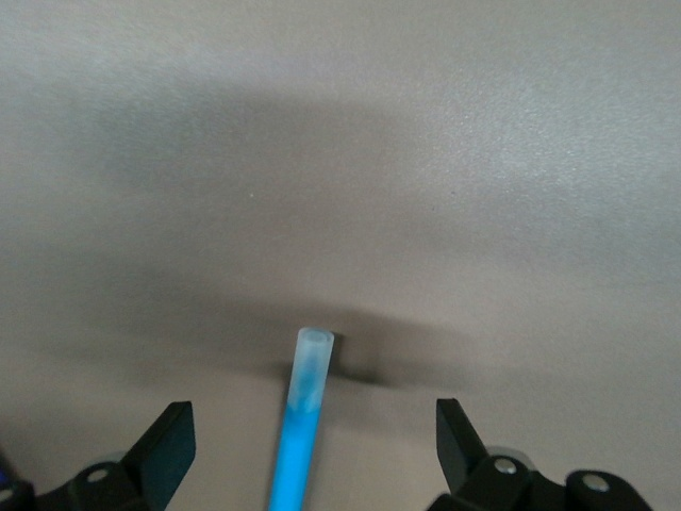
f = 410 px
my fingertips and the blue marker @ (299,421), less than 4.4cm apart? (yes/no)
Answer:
Yes.
